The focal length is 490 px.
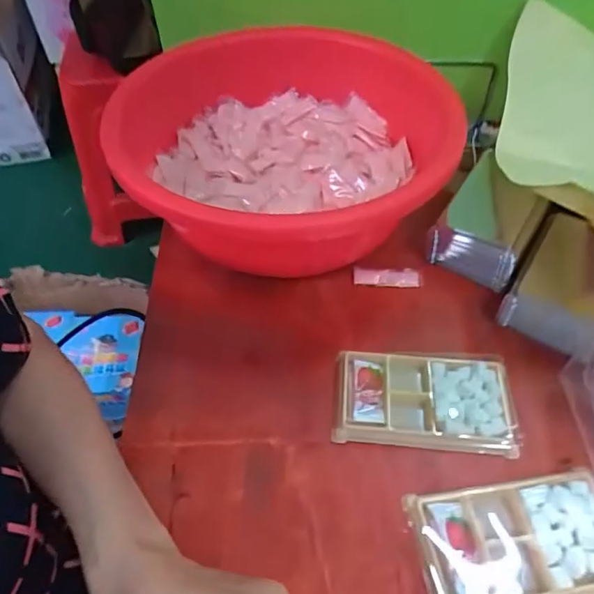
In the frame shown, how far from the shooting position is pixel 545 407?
385mm

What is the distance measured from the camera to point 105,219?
4.568 feet

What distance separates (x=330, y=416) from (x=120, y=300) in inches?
26.48

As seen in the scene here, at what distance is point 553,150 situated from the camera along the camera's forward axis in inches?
17.28

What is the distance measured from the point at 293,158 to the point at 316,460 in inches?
12.02

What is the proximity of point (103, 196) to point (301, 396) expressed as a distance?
45.78 inches

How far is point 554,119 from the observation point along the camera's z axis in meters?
0.424

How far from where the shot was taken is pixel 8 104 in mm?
1557

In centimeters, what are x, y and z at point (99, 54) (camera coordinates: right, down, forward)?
(-46.4, -57.1, 115.8)

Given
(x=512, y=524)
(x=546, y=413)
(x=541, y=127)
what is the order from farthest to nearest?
(x=541, y=127), (x=546, y=413), (x=512, y=524)

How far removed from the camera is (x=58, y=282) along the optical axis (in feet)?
3.045

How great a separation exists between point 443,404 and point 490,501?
7.2 centimetres

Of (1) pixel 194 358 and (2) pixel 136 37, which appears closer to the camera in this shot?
(1) pixel 194 358

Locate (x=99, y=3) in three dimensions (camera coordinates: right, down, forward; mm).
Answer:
(-412, -611, 1029)

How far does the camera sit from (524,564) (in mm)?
317

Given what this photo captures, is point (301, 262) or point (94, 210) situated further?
point (94, 210)

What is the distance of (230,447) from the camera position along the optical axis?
1.227ft

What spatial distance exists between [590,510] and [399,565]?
133 millimetres

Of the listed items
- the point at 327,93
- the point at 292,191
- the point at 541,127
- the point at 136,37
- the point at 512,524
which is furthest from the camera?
the point at 136,37

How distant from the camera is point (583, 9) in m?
0.369

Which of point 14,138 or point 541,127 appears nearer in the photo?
point 541,127

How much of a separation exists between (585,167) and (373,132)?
0.204m

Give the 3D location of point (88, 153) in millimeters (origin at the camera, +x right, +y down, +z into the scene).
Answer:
(-563, -390, 1336)
